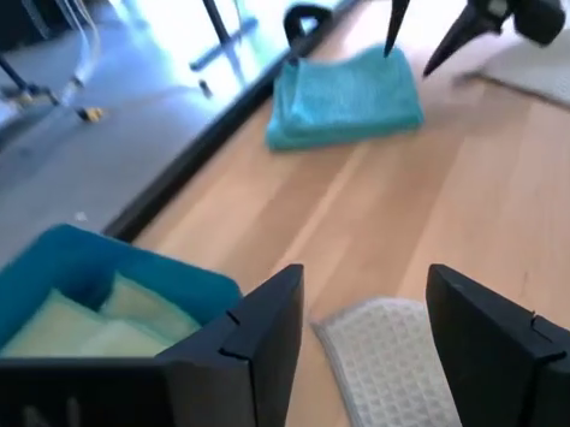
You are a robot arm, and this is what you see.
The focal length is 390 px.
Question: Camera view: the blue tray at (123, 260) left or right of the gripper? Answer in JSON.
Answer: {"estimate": "left"}

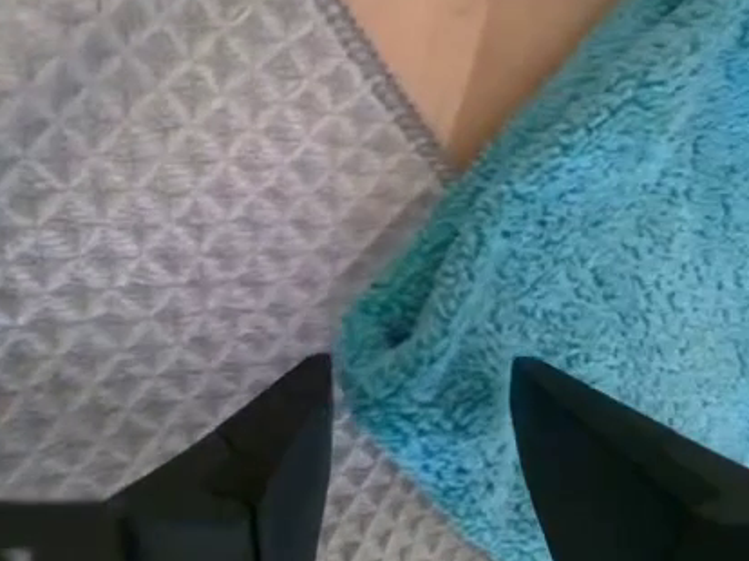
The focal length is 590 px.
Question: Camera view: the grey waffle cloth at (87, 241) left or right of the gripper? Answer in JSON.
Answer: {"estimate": "left"}

